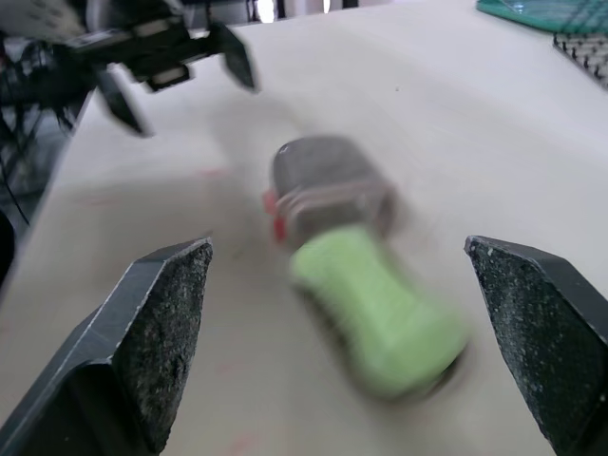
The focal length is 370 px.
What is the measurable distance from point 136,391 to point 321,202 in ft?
0.51

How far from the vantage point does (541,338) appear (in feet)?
0.23

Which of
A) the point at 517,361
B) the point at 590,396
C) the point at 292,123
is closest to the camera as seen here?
the point at 590,396

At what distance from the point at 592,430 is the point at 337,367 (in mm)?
119

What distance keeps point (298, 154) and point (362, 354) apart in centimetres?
13.7

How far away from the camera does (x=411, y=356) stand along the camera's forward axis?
143 millimetres

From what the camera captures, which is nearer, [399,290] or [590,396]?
[590,396]

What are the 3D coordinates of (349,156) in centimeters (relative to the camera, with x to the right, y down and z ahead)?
(2.8, -4.7, 24.1)

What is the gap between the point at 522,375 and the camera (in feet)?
0.26

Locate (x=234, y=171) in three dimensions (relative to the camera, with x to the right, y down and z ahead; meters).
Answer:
(-0.059, -0.048, 0.311)

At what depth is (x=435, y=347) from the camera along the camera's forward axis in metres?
0.14

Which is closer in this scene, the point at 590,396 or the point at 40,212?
the point at 590,396

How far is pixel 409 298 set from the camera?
16.1 centimetres

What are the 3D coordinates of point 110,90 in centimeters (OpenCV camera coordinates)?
(-12.5, -8.9, 23.6)

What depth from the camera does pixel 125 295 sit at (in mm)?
66

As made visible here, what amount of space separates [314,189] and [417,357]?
0.354ft

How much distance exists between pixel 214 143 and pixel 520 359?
32.1 cm

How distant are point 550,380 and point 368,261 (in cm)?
11.4

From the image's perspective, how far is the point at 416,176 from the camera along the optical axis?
0.29m

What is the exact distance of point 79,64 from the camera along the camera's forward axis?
0.776 ft

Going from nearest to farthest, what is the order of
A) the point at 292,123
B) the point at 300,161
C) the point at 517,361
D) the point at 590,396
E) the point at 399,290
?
the point at 590,396
the point at 517,361
the point at 399,290
the point at 300,161
the point at 292,123

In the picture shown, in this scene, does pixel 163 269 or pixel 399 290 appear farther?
pixel 399 290

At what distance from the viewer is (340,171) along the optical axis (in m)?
0.23
